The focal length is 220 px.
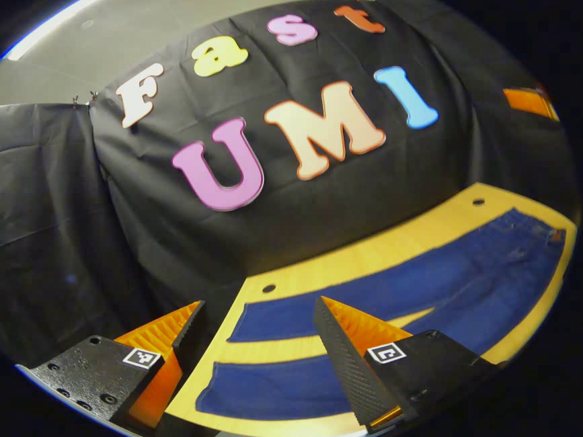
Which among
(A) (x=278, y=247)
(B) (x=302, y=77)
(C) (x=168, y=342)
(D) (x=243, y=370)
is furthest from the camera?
(A) (x=278, y=247)

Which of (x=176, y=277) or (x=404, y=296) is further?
(x=176, y=277)

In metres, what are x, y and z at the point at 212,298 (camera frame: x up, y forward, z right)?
(-0.461, 0.960, -0.380)

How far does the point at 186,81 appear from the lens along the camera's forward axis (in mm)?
623

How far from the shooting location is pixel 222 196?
767mm

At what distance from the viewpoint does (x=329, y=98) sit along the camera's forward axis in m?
0.616

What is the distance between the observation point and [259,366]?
0.381 metres

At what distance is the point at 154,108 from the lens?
0.647 metres

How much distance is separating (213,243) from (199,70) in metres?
0.846

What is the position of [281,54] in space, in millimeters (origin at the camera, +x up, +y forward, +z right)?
(685, 578, -3)

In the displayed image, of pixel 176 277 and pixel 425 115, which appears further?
pixel 176 277

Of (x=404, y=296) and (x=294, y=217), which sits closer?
(x=404, y=296)

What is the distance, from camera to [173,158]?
70.1cm

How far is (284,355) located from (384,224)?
25.57 inches

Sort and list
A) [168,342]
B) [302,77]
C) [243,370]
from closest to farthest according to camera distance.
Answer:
[168,342] → [243,370] → [302,77]

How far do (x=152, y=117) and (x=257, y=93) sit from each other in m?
0.450

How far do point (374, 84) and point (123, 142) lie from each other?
41.64 inches

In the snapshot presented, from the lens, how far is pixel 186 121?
2.177 feet

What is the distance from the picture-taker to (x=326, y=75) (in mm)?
575

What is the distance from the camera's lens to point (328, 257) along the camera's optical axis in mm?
786

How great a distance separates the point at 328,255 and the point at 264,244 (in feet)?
0.847

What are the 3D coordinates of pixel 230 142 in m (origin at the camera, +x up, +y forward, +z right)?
(0.303, 0.690, -0.206)

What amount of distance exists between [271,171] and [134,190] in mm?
618
